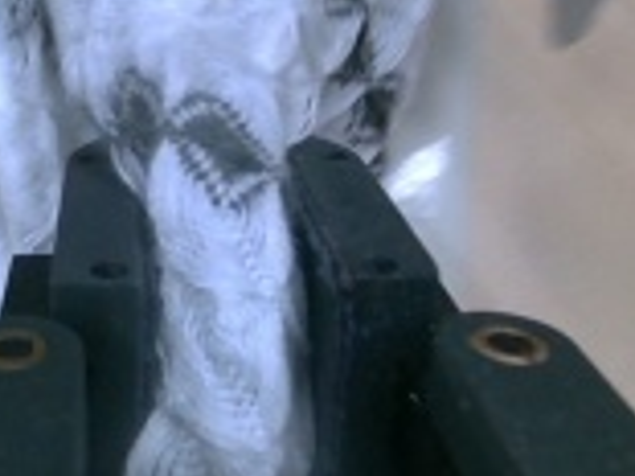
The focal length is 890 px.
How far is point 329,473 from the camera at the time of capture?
82 millimetres

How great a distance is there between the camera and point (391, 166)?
5.57 inches

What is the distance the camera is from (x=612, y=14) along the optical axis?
165mm

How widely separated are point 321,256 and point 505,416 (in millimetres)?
21

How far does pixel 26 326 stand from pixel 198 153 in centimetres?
2.3

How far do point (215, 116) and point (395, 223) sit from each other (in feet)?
0.062

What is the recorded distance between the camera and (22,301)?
0.078m

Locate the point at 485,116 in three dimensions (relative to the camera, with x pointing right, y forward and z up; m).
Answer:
(0.026, 0.149, 0.020)

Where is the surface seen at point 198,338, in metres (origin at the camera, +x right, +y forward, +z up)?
(-0.010, 0.079, -0.009)

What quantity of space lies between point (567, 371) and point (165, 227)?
0.034 metres

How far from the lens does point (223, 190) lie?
0.081m

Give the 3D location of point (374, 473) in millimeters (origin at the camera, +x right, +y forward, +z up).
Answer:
(4, 82, -20)

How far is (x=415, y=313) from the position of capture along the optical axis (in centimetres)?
7.8

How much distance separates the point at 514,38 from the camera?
6.20 inches

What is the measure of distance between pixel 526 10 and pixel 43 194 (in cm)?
10.1

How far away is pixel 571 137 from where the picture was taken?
15.1 centimetres

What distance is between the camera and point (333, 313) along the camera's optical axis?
0.078 meters
